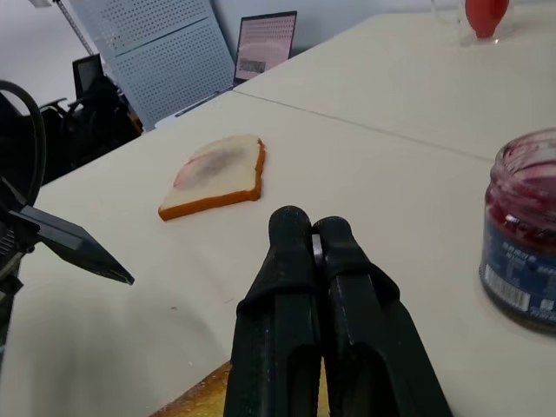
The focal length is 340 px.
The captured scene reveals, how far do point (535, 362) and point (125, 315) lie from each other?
25.4 cm

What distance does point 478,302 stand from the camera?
184 millimetres

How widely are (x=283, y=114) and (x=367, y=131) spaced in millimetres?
154

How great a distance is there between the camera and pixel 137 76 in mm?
1378

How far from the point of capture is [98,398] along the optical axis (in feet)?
0.68

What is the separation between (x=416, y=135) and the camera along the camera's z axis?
33.7 cm

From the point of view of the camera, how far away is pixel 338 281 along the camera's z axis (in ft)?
0.23

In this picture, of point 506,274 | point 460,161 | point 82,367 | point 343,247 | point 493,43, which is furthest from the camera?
point 493,43

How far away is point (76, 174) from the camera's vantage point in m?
0.58

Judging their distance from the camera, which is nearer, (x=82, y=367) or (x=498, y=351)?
(x=498, y=351)

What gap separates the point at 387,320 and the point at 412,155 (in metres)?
0.28

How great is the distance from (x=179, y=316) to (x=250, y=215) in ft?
0.37

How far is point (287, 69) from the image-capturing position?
0.68m

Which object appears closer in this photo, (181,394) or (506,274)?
(506,274)

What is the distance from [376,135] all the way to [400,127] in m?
0.03

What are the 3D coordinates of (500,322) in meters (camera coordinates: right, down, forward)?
(0.116, 0.058, 0.172)

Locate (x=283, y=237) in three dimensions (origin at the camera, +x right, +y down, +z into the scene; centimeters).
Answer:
(0.3, 0.7, 8.5)

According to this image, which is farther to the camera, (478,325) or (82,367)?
(82,367)

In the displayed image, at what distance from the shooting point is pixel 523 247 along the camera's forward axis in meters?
0.14

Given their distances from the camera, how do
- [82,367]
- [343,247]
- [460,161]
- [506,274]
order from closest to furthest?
1. [343,247]
2. [506,274]
3. [82,367]
4. [460,161]

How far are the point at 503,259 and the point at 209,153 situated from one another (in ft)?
1.13

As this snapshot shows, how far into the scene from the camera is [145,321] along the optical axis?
0.25 metres

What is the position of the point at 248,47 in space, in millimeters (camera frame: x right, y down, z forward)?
(-83, -537, 1134)
